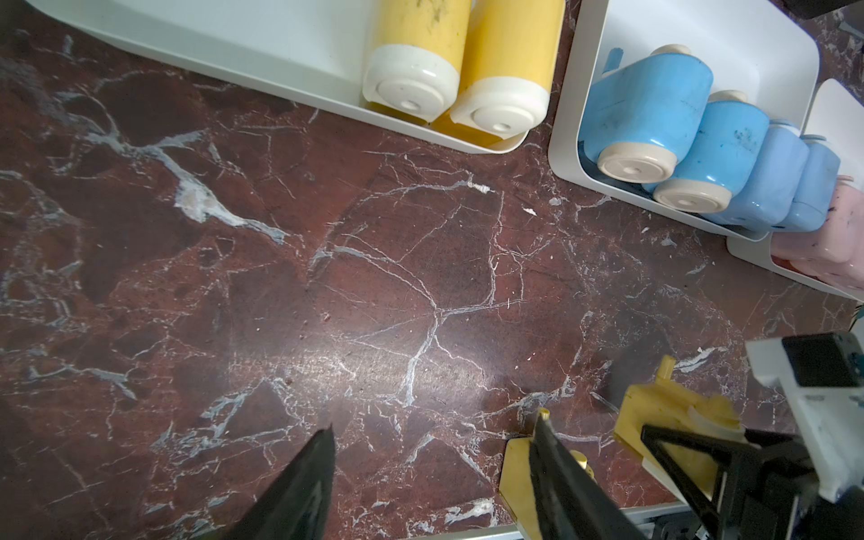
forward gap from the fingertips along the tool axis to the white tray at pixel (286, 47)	0.17 metres
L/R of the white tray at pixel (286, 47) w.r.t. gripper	left
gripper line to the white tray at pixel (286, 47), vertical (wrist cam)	0.12 metres up
